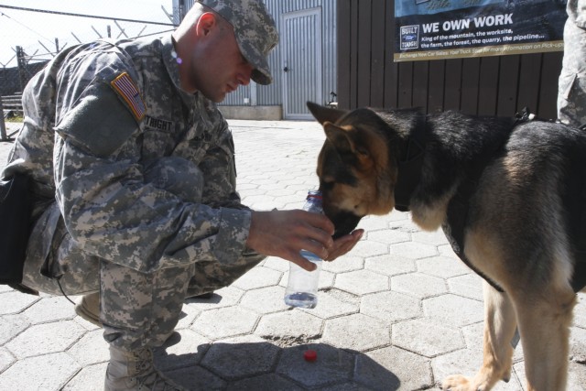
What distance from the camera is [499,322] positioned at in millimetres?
2209

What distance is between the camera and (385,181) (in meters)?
2.25

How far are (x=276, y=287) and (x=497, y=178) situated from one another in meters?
1.80

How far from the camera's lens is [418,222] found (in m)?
2.21

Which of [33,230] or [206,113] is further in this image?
[206,113]

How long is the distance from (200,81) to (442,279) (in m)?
2.24

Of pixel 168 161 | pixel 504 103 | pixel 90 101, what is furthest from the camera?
pixel 504 103

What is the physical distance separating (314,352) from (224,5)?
71.0 inches

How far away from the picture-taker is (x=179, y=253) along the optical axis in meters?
1.67

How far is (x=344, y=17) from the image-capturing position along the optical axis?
8000 mm

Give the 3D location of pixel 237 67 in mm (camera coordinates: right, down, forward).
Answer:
(-271, -626, 2162)

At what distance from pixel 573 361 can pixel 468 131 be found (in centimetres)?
135

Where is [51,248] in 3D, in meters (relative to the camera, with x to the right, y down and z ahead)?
(-1.09, 0.24, 2.00)

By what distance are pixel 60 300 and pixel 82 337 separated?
60cm

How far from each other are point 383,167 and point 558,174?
2.50 feet

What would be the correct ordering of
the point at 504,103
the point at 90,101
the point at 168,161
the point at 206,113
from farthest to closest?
the point at 504,103
the point at 206,113
the point at 168,161
the point at 90,101

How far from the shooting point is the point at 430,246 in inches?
156

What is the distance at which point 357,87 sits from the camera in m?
8.32

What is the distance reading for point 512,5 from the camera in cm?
603

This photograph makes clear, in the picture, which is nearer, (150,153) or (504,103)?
(150,153)

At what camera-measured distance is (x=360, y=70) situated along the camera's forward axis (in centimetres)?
812

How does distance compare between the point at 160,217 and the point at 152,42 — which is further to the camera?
the point at 152,42

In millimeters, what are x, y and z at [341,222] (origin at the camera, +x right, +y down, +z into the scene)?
(269, 151, 2434)
